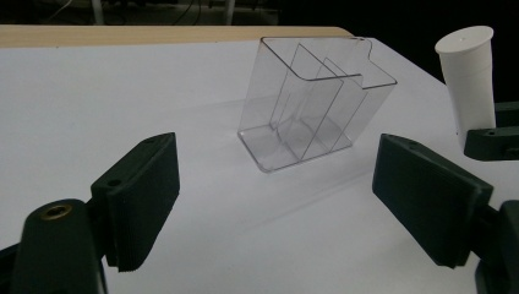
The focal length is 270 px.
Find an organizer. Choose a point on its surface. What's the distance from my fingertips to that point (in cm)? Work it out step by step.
Where the fingertips would meet: pixel (283, 162), depth ≈ 11.2 cm
Organizer: pixel (320, 88), depth ≈ 18.9 cm
Forward = object depth - fingertip depth = 18.9 - 11.2 = 7.7 cm
Right of the fingertips ≈ 3.3 cm
Down from the fingertips ≈ -4.8 cm
Straight-line distance = √(forward² + right² + down²) = √(7.7² + 3.3² + (-4.8)²) = 9.7 cm
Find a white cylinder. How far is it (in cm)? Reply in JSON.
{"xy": [464, 48], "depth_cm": 15.0}
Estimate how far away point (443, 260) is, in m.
0.075
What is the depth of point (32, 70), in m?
0.266
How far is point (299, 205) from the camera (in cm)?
22.9
